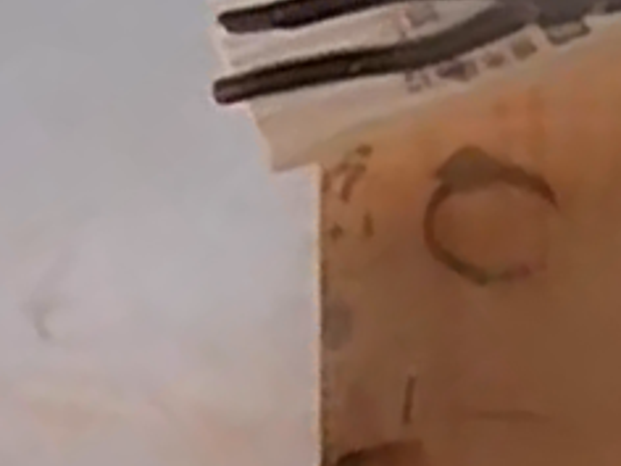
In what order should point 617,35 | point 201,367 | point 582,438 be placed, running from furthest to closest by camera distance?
point 201,367 → point 617,35 → point 582,438

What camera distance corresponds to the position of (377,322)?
615mm

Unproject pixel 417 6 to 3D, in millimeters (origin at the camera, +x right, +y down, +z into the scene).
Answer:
(43, -91, 669)

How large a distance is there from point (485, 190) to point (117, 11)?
109.0 centimetres

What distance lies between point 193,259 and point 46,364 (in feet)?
0.54

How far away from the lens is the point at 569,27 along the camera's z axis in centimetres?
66.1

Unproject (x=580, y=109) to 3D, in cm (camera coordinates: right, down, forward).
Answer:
(10.5, -4.8, 65.3)

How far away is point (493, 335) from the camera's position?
0.61m

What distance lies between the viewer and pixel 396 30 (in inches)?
26.26

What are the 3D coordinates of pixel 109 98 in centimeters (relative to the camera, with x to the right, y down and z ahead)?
(-19.8, -13.2, 164.6)

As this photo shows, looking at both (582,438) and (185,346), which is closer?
(582,438)

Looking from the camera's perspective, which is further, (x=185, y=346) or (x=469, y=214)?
(x=185, y=346)

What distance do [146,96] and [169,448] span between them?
1.240 feet

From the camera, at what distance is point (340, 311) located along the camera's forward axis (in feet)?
2.02

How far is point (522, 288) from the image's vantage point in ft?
2.02

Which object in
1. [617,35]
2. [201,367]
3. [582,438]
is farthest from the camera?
[201,367]

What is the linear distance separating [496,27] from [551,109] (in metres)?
0.04

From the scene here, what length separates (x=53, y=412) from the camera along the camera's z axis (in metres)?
1.50

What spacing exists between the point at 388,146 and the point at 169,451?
0.87 metres

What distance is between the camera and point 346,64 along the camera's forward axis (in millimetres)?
654

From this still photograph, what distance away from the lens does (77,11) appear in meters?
1.67

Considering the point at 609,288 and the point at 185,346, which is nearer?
the point at 609,288

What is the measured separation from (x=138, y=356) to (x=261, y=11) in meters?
0.86
